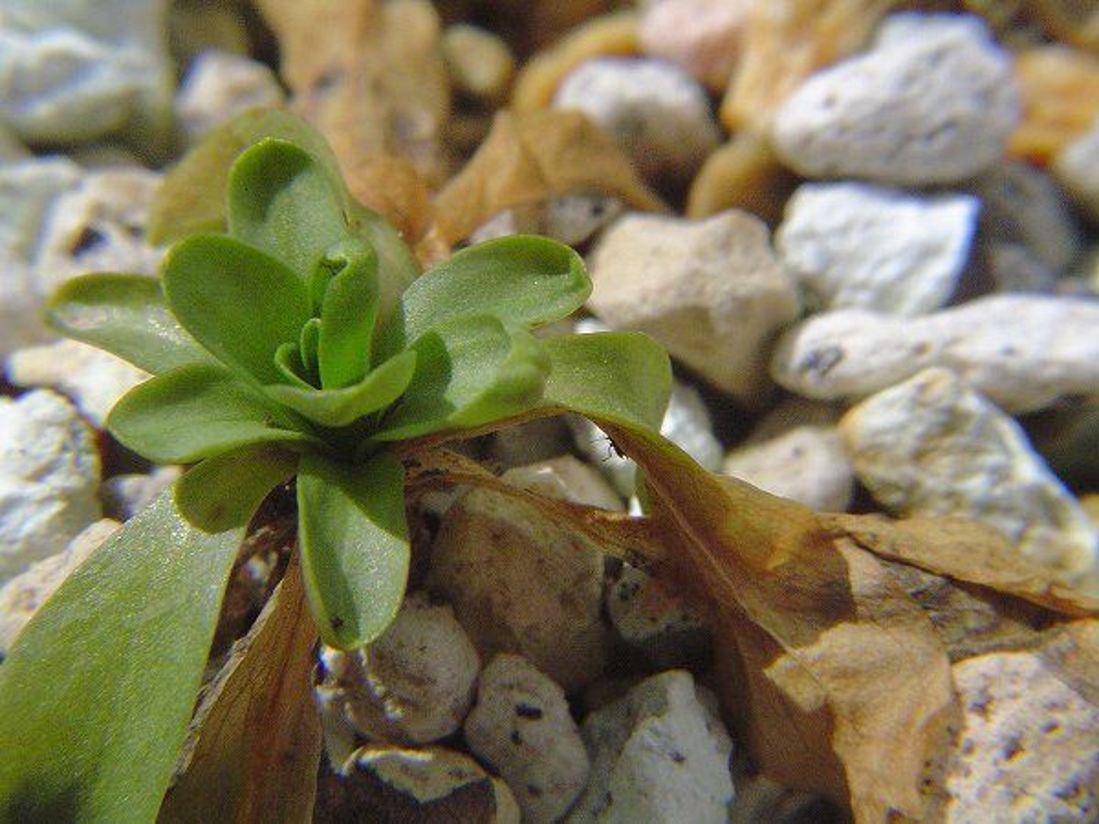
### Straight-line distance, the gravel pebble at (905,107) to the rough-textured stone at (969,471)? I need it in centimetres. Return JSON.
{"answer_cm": 2.5}

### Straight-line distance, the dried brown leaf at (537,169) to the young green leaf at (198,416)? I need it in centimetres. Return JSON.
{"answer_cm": 2.9}

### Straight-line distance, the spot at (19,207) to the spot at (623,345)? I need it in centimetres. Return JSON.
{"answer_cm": 4.6}

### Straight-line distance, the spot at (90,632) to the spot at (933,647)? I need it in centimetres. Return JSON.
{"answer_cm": 4.0}

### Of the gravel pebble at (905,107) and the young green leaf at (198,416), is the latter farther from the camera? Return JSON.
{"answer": false}

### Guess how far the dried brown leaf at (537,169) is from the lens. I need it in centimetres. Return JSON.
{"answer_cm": 7.9}

